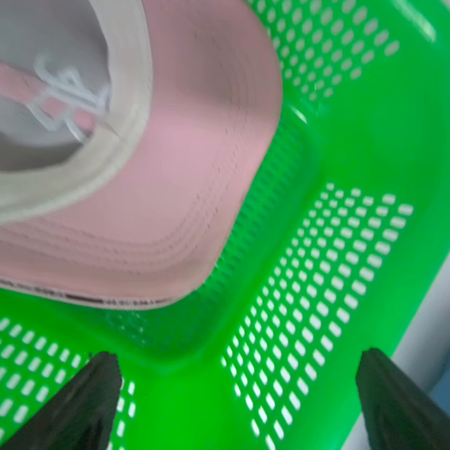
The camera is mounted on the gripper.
Give the two-axis move, ignoring depth, that centers the gripper on the pink baseball cap near (189,140). Roughly is fine.
Left 30 millimetres, up 37 millimetres
Give the two-axis move, ignoring depth, that centers the gripper on the green basket near (418,164). Roughly is fine.
Right 91 millimetres, up 33 millimetres
Give the depth of the green basket near (418,164) relative to the camera. Roughly is fine.
~152 millimetres
If the gripper moves 52 millimetres in the direction it points, is it still short of the pink baseball cap near (189,140), or not? (yes/no)
Yes
